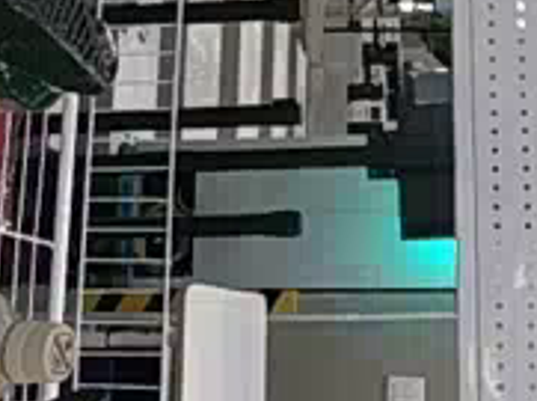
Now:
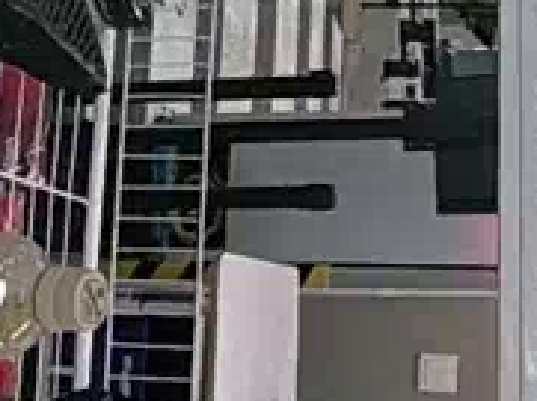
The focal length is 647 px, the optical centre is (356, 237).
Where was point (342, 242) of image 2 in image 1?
[308, 267]
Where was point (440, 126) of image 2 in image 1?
[402, 152]
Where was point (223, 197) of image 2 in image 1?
[190, 225]
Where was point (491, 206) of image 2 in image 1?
[450, 229]
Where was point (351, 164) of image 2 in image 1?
[316, 191]
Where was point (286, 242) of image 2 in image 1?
[253, 268]
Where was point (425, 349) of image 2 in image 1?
[392, 371]
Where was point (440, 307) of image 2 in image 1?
[407, 330]
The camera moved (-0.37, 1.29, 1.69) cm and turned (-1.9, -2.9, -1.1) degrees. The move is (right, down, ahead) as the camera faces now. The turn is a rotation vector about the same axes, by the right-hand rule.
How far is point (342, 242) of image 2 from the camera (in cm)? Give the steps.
Same point in image 1: (308, 267)
Lens distortion: small
Without the rotation = (308, 267) rotated by (1.9, 2.9, 1.1) degrees = (341, 245)
Disparity in y = 245 - 242 = 3 px, too small to triangulate
Depth ~ 225.2 cm
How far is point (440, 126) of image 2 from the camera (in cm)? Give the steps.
Same point in image 1: (402, 152)
Lens distortion: small
Without the rotation = (402, 152) rotated by (1.9, 2.9, 1.1) degrees = (437, 131)
Disparity in y = 131 - 126 = 5 px, too small to triangulate
Depth ~ 143.6 cm
